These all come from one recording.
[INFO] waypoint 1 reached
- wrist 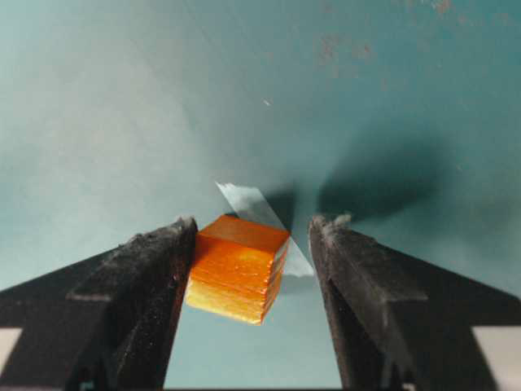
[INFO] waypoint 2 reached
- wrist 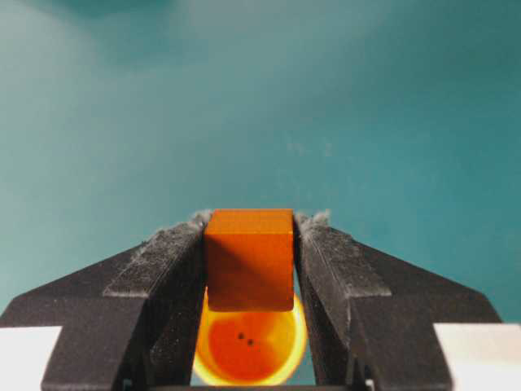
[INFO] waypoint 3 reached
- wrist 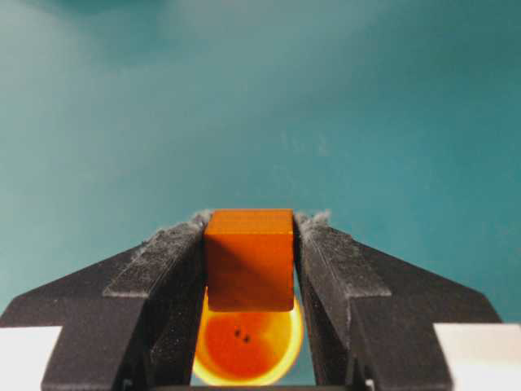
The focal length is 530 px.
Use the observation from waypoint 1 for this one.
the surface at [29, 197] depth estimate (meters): 0.184
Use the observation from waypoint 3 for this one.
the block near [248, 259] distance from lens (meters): 0.147
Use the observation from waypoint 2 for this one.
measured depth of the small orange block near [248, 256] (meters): 0.147
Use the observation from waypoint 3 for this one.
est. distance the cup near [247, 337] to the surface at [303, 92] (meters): 0.163
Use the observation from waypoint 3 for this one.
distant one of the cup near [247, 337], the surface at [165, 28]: surface at [165, 28]
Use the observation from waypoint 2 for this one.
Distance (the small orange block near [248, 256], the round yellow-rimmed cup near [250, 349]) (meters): 0.156
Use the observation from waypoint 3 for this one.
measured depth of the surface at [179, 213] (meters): 0.324
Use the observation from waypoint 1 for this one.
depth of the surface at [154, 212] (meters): 0.172
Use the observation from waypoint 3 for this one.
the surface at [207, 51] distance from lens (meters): 0.361
